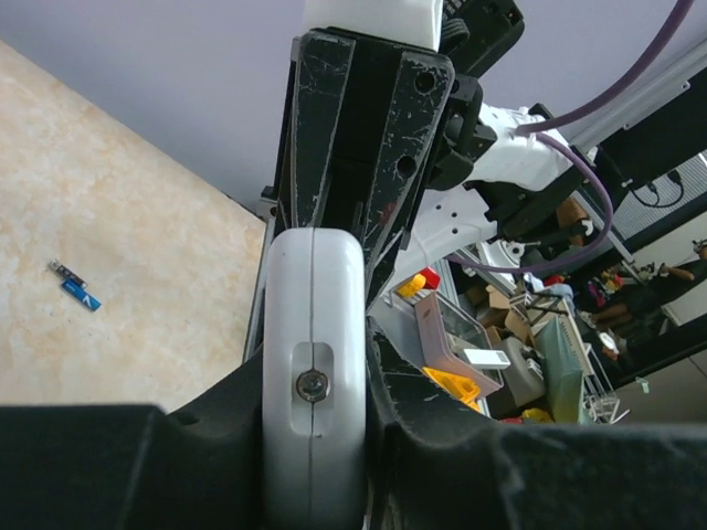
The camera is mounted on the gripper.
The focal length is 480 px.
Prompt: What's the difference between how far the spot at <693, 382> is and how far the spot at <244, 244> is from the camera?
Response: 336.3 cm

Prompt: the spot at <218, 76> further from lens than the spot at <700, 367>
True or false?
Response: False

Prompt: what depth is the spot at <143, 320> at
Response: 53.0 cm

Prompt: what depth is the spot at <54, 207> at
Response: 52.9 cm

